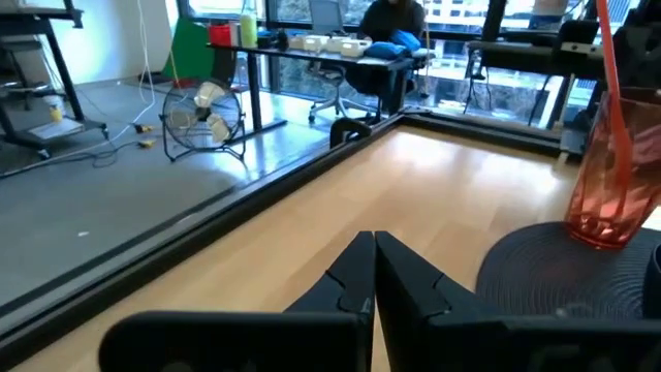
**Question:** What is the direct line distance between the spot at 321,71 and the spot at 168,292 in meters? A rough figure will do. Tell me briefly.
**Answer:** Estimated: 3.3 metres.

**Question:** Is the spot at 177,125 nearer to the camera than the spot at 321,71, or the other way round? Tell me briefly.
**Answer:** I'd say the spot at 177,125.

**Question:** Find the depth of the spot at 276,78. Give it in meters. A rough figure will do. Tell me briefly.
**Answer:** Around 4.0 metres.

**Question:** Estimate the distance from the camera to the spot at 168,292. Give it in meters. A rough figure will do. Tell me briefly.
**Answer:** 0.3 metres.

